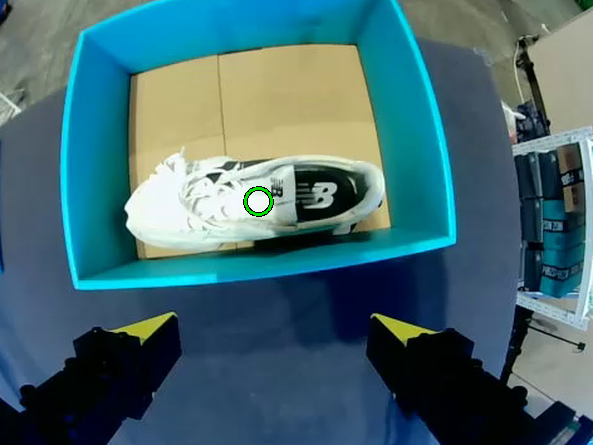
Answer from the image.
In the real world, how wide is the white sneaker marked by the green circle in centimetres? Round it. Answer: approximately 8 centimetres
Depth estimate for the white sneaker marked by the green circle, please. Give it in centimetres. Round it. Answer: approximately 24 centimetres
